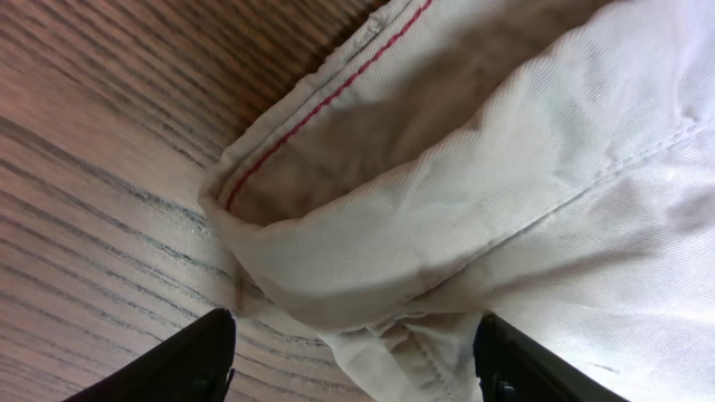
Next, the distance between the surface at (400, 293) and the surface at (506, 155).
1.7 inches

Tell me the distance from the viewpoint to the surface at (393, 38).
3.1 inches

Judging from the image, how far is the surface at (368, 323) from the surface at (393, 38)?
2.8 inches

